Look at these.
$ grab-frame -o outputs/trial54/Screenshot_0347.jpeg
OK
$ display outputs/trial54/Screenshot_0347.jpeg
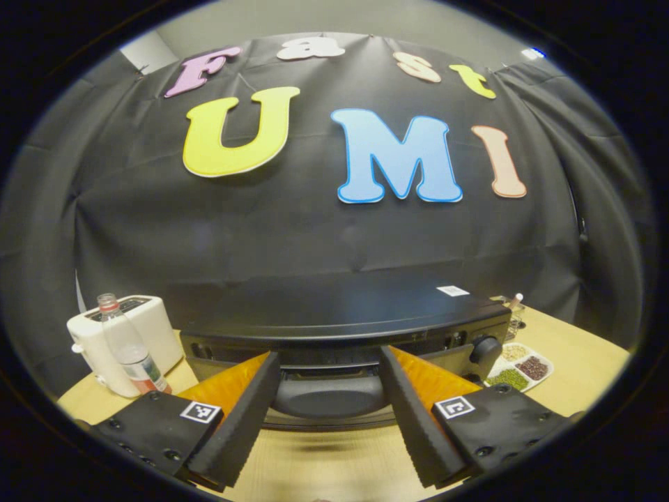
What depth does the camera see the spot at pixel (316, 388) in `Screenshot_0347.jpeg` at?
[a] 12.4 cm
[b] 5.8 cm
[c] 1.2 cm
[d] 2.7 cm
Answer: [a]
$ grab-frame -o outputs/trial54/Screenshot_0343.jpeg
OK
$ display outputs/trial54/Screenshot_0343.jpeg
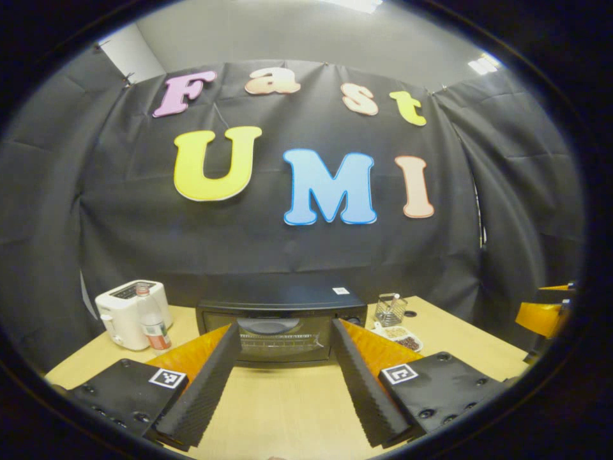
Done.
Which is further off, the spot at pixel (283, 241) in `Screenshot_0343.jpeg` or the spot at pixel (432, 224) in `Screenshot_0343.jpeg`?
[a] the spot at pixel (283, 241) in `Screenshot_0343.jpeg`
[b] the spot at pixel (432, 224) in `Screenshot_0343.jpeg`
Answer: [b]
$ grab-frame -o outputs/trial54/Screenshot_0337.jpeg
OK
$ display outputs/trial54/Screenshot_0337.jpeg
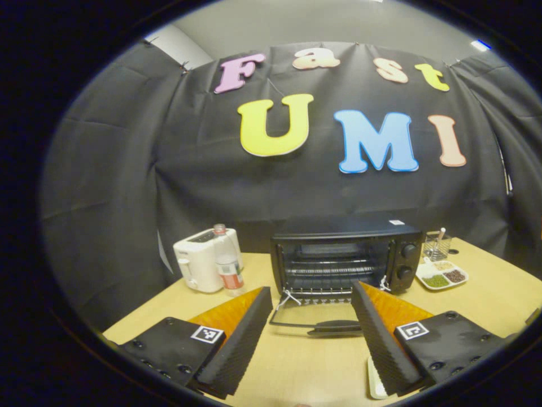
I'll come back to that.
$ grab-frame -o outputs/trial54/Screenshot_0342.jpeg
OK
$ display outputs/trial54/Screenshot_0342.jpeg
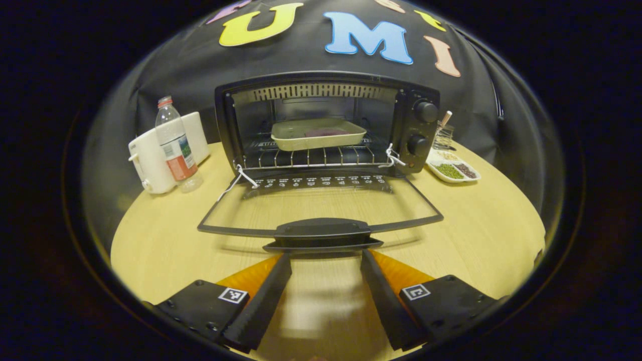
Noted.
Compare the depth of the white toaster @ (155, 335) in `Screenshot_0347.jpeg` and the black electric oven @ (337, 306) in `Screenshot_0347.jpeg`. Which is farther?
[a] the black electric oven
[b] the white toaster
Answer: [b]
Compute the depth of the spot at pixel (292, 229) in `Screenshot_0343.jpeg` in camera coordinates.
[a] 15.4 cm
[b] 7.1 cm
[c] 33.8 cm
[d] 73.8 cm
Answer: [d]
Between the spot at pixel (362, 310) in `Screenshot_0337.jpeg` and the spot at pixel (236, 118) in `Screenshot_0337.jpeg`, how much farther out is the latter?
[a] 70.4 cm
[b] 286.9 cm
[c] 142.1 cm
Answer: [a]
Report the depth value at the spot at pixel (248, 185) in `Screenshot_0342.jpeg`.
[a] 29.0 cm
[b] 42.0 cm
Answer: [a]
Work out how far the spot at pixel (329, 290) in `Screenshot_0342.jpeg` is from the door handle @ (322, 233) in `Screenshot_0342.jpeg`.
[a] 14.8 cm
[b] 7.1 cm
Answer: [b]
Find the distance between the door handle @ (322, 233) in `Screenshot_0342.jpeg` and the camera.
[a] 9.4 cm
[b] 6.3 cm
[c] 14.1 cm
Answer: [c]
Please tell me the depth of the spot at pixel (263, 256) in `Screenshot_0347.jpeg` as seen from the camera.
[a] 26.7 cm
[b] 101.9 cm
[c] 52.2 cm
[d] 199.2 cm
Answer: [c]
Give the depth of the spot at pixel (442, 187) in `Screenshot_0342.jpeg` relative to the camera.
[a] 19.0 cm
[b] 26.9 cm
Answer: [b]
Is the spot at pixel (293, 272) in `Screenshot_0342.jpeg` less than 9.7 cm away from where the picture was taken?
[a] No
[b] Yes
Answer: [a]
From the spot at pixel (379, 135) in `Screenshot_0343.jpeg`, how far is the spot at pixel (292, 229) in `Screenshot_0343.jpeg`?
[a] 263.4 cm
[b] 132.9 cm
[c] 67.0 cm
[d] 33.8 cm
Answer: [c]
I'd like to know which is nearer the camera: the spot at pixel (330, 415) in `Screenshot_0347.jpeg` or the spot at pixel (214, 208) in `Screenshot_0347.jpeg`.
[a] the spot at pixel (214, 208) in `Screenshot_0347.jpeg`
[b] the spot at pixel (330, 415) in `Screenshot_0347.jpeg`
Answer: [b]
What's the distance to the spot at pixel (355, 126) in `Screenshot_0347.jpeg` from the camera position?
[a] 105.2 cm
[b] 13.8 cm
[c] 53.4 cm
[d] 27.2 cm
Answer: [c]
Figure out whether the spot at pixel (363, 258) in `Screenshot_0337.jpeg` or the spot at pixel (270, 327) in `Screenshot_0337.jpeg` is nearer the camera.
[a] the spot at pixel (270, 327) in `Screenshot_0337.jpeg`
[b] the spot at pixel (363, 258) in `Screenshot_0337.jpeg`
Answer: [a]
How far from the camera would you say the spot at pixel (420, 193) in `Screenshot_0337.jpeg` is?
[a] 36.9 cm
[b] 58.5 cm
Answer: [b]
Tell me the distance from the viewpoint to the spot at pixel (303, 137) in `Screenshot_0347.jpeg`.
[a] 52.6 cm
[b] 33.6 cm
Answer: [a]
